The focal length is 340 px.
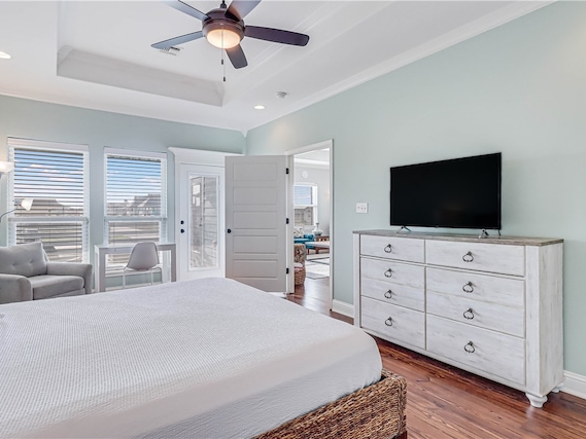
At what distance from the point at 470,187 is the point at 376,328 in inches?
56.3

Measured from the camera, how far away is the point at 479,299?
231 cm

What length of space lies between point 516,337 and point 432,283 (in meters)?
0.62

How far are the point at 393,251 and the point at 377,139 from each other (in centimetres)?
131

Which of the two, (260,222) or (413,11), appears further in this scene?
(260,222)

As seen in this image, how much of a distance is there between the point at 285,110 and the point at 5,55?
10.2ft

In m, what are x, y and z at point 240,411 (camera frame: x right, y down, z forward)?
(-0.17, 0.63, 1.10)

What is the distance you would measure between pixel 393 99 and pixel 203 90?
2.47 meters

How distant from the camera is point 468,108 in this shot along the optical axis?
2.80 meters

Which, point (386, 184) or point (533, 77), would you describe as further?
point (386, 184)

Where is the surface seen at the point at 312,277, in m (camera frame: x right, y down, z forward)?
(0.35, 1.03, 6.05)

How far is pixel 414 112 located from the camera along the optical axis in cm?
320

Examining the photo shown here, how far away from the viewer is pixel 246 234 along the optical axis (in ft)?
16.1

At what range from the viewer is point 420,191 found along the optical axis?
9.63ft

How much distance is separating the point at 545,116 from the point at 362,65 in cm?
169

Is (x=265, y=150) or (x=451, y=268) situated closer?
(x=451, y=268)

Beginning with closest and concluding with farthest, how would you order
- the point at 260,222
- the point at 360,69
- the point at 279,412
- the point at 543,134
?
1. the point at 279,412
2. the point at 543,134
3. the point at 360,69
4. the point at 260,222

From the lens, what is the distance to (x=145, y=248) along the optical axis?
4.31m

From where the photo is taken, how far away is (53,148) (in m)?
4.25

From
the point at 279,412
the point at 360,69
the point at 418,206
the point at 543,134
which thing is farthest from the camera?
the point at 360,69

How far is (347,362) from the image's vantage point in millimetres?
1405

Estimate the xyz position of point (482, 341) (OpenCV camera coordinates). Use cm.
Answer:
(127, 82, 229)

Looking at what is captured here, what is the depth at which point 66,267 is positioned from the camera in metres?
3.65
